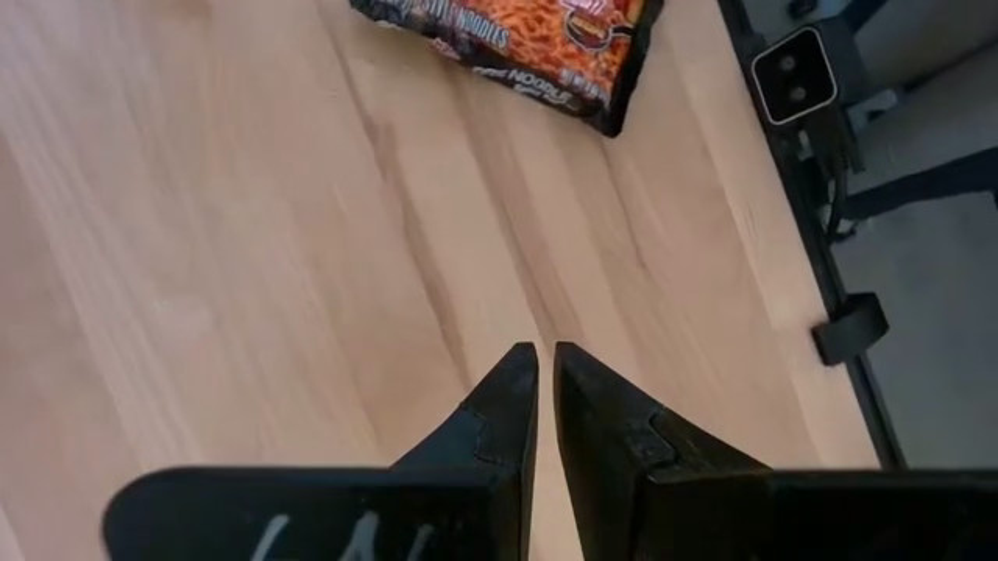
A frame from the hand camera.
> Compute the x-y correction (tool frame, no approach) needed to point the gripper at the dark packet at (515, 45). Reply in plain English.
0.5 cm left and 8.0 cm up should do it.
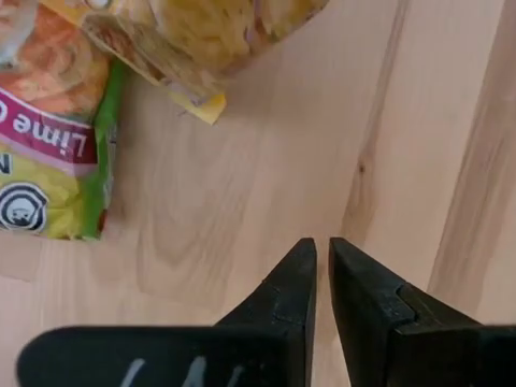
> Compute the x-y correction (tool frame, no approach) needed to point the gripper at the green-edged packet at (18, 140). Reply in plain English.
11.6 cm left and 3.0 cm up should do it.
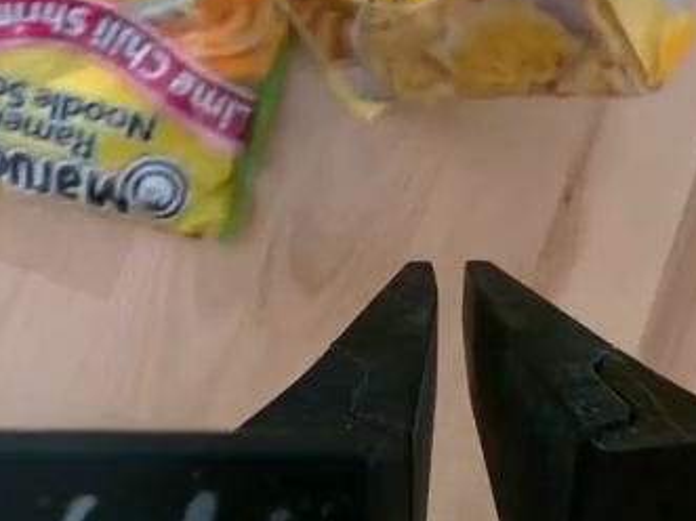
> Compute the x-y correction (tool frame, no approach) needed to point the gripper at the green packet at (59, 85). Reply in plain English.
11.2 cm left and 1.4 cm up should do it.
